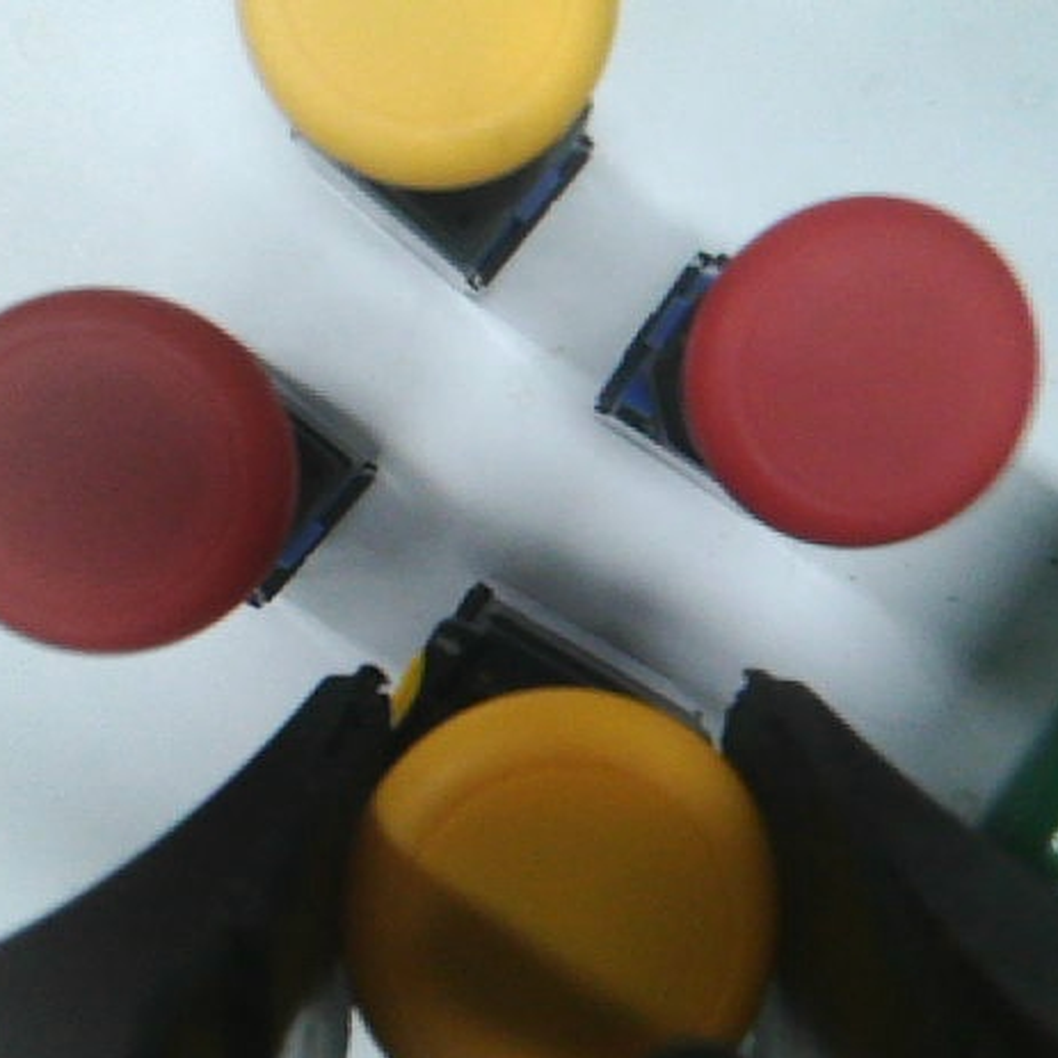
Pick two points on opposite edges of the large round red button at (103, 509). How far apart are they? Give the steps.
Real size ≈ 3.7 cm
Endpoints: (103, 291), (103, 650)
Apparent size = 650 - 291 = 359 px
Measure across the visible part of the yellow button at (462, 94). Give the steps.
Real size ≈ 3.3 cm
Endpoints: (273, 94), (588, 94)
Apparent size = 588 - 273 = 315 px
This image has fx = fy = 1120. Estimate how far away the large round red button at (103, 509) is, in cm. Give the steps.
Distance from the camera = focal length · real size / apparent size = 1120 · 3.7 / 359 = 11.5 cm
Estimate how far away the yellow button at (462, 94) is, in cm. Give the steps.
Distance from the camera = focal length · real size / apparent size = 1120 · 3.3 / 315 = 11.7 cm
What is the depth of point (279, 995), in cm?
7.2
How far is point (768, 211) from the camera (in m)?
0.197
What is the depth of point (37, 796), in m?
0.193
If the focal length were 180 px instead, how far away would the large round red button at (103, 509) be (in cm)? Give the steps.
Distance from the camera = focal length · real size / apparent size = 180 · 3.7 / 359 = 1.9 cm
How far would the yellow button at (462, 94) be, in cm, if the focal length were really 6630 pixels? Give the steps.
Distance from the camera = focal length · real size / apparent size = 6630 · 3.3 / 315 = 69.5 cm
